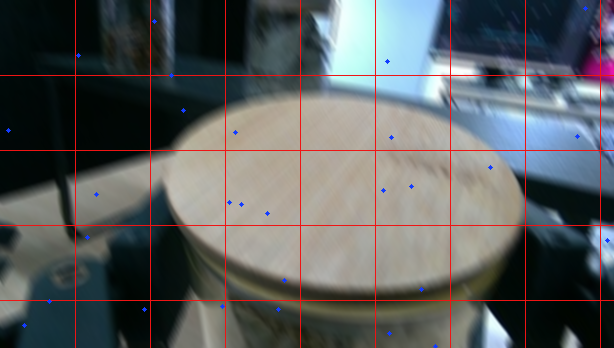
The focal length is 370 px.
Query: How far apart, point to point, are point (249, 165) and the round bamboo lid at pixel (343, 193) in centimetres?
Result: 2.0 cm
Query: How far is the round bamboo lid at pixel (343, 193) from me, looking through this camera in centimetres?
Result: 6.8 cm
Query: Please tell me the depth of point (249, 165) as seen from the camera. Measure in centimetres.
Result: 7.5 cm
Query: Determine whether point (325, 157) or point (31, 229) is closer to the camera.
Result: point (325, 157)
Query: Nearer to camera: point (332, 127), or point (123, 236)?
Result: point (123, 236)
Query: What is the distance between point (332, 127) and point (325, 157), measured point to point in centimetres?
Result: 1.6 cm
